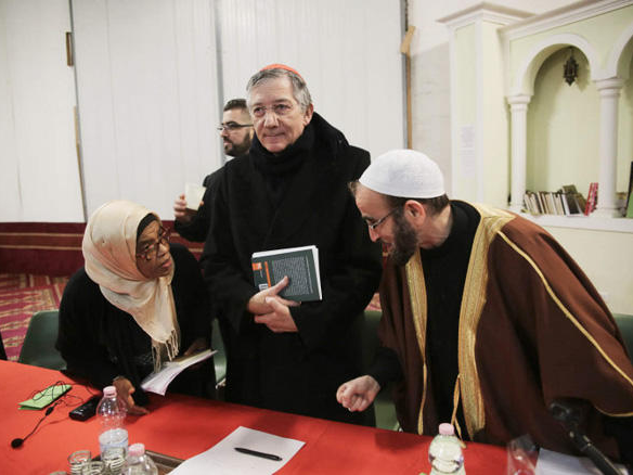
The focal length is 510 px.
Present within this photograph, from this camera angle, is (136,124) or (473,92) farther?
(136,124)

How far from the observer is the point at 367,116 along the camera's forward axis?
5.39m

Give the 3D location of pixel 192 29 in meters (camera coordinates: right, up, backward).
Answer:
(-1.54, 2.57, -6.35)

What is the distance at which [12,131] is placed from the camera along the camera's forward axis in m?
7.86

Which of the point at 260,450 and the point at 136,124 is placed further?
the point at 136,124

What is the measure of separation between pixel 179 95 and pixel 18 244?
3.52 m

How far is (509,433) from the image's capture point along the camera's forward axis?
1562 mm

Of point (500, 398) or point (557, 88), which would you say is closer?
point (500, 398)

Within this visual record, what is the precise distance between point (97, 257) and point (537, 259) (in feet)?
5.05

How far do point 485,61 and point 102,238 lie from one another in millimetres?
3717

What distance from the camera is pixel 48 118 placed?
7.56 meters

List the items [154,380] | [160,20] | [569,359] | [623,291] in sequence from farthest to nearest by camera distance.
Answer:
[160,20]
[623,291]
[154,380]
[569,359]

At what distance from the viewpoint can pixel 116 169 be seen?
283 inches

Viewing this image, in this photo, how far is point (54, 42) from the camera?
7.28 meters

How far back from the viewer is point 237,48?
20.1ft

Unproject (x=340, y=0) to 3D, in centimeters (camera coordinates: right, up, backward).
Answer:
(25, 247, -535)

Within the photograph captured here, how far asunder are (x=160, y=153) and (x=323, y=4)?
2909mm

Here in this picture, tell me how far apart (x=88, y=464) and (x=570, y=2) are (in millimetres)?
4816

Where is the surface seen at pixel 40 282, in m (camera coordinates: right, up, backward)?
(-3.97, -0.65, -7.37)

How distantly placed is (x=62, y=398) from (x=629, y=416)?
1.93 m

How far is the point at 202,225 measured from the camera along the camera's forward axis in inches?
104

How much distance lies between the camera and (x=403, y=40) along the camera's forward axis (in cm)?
512

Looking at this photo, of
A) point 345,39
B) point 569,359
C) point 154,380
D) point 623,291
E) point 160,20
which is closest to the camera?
point 569,359
